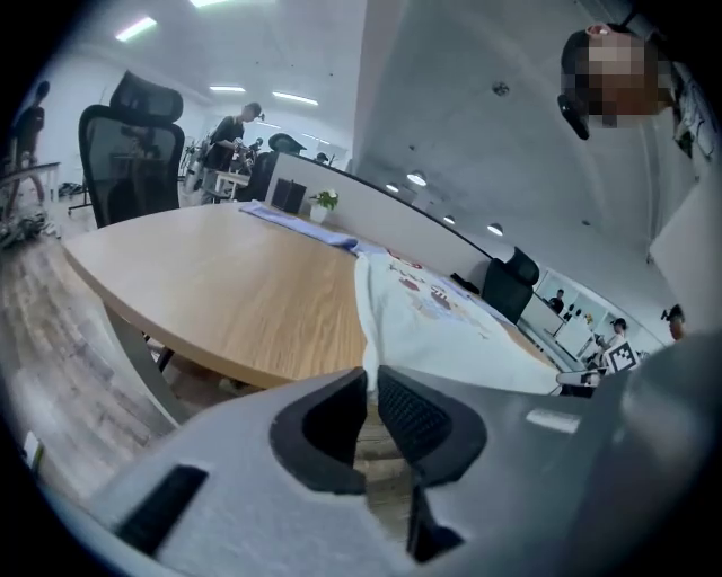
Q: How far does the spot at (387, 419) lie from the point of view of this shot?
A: It's roughly 8.8 cm from the lens.
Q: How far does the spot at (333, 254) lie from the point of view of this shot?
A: It's roughly 38.3 cm from the lens.
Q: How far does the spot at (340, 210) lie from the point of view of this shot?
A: It's roughly 78.1 cm from the lens.
